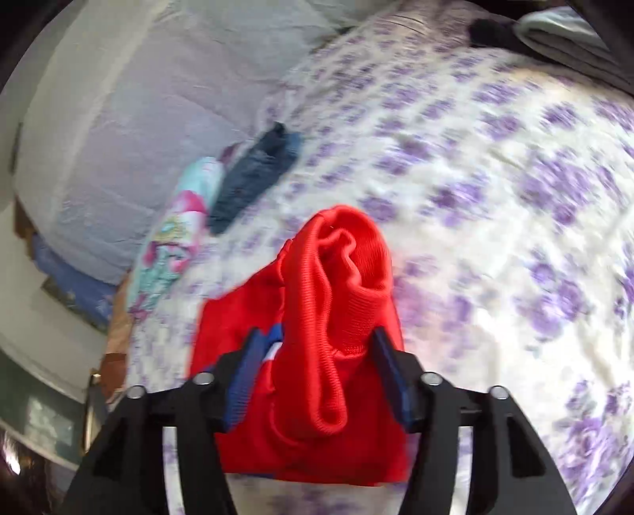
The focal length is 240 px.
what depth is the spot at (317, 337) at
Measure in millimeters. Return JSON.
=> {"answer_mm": 99}
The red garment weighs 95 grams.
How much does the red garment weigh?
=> 95 grams
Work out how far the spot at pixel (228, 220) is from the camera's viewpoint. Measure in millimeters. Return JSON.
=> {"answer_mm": 480}
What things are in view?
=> A red folded garment, a black gripper with blue pads, a floral sheet, and several other folded clothes or cloths.
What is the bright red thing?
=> A folded piece of clothing
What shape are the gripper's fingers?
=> They are long, jointed and angled, like a pair of bent arms.
